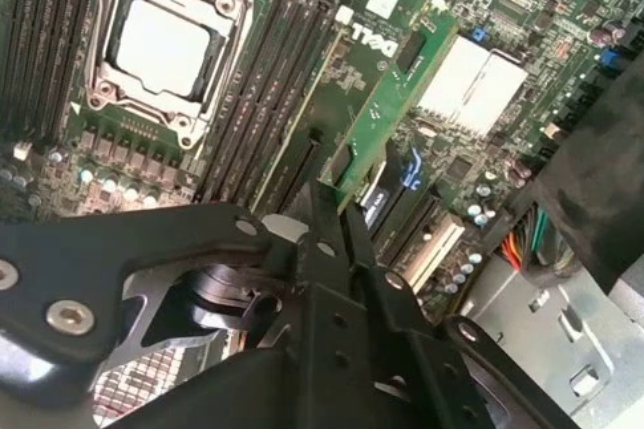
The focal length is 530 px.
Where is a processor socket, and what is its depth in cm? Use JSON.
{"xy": [170, 28], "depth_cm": 27.3}
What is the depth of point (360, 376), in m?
0.083
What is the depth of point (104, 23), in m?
0.276
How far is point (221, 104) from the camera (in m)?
0.300
